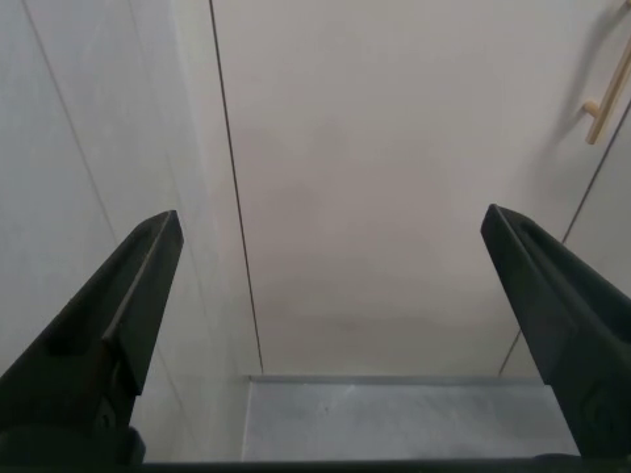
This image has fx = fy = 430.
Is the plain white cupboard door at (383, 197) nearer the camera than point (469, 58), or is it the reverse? point (469, 58)
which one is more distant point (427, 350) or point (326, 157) point (427, 350)
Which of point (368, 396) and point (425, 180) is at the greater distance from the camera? point (368, 396)
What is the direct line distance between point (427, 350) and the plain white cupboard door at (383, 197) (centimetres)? ~36.7 cm
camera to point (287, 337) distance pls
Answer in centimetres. ~75.2 cm
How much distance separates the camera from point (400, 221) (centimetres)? ~60.1 cm
